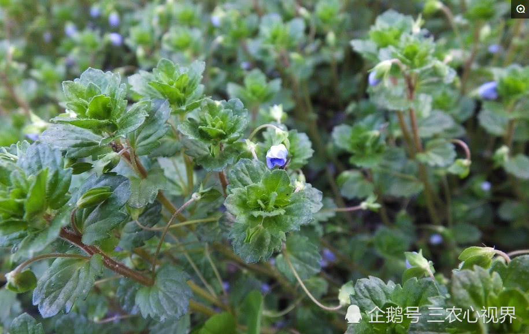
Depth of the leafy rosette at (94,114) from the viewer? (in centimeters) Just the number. 11.3
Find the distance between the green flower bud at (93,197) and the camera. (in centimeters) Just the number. 11.0
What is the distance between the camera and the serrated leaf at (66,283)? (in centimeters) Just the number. 11.7
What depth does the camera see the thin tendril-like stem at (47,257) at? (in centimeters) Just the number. 11.6
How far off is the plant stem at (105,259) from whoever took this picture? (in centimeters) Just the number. 12.0
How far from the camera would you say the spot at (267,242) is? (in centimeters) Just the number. 11.5
